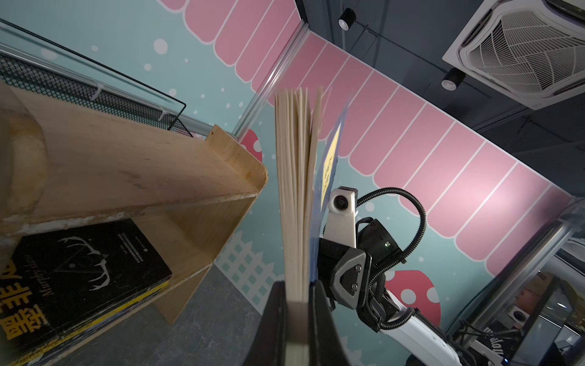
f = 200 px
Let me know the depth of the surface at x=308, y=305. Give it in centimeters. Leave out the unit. 7.9
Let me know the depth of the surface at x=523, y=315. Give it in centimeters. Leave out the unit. 59.0
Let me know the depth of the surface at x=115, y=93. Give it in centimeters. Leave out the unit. 41.5
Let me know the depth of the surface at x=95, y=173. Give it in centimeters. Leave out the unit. 20.7
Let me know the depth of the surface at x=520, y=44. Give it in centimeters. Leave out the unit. 148.7
